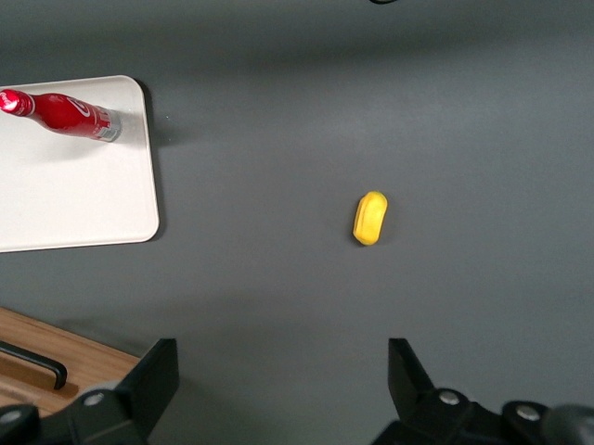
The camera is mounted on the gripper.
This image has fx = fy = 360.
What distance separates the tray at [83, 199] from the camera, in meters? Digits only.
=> 0.593
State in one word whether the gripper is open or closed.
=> Open
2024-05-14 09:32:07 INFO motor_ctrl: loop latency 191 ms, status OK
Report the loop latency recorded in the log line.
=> 191 ms
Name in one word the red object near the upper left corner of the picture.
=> Bottle
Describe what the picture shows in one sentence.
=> A robot gripper's black fingers are over a grey surface with a red bottle on a whitish tray, a small yellow object, and part of a wooden piece with a black handle.
